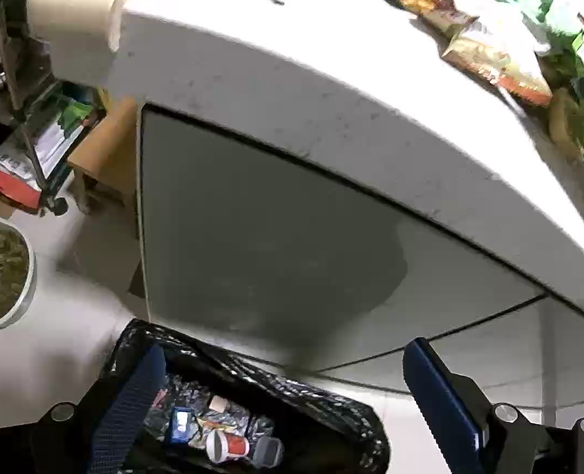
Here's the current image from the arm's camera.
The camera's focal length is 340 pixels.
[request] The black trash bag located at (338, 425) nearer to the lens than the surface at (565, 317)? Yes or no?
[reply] no
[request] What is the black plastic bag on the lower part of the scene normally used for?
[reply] Such a bag is normally used for collecting and disposing of rubbish.
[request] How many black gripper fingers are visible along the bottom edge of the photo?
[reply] Two black gripper fingers are visible along the bottom edge.
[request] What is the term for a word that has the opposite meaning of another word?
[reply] A word with the opposite meaning of another word is called an antonym.
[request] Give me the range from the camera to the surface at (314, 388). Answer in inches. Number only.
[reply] 17.3
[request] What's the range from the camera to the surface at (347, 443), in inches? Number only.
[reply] 18.3
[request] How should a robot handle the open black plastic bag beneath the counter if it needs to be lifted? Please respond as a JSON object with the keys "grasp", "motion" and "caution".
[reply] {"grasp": "Gather the rim of the bag together and hold it firmly.", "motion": "Lift slowly and keep the opening facing upward.", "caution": "Avoid snagging or tearing the thin plastic, as the contents could spill."}
